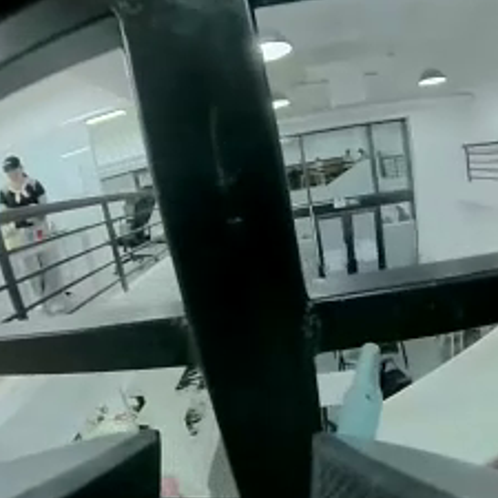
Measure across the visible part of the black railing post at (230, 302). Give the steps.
Actual size: about 5.7 cm
Edges: (187, 311), (304, 288)
Size in pixels = sqrt((304 - 187)^2 + (311 - 288)^2) = 119 px
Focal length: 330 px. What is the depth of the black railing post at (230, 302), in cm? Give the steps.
Depth = focal length * actual size / size in pixels = 330 * 5.7 / 119 = 15.8 cm
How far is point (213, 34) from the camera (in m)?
0.123
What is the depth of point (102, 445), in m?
0.094
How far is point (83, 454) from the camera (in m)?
0.086
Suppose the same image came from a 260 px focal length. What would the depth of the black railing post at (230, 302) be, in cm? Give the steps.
Depth = focal length * actual size / size in pixels = 260 * 5.7 / 119 = 12.5 cm
